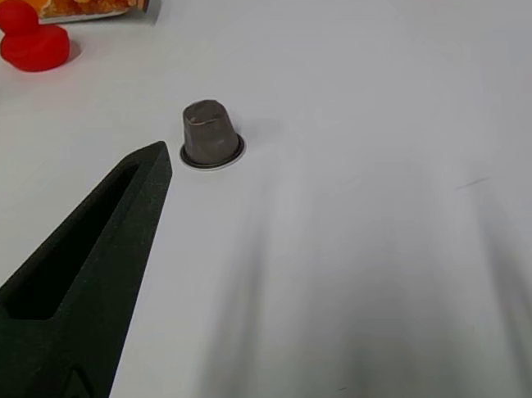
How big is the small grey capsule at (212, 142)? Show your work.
Physical size: about 3.8 cm
Edge pixels: (212, 99), (212, 168)
Size in the image = 168 - 99 = 69 px
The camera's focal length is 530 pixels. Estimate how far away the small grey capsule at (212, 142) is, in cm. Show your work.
Distance from the camera = focal length * physical size / size in the image = 530 * 3.8 / 69 = 29.2 cm
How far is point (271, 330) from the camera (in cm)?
21.9
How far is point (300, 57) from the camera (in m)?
0.380
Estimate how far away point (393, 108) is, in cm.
33.2
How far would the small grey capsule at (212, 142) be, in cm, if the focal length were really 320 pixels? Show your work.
Distance from the camera = focal length * physical size / size in the image = 320 * 3.8 / 69 = 17.6 cm
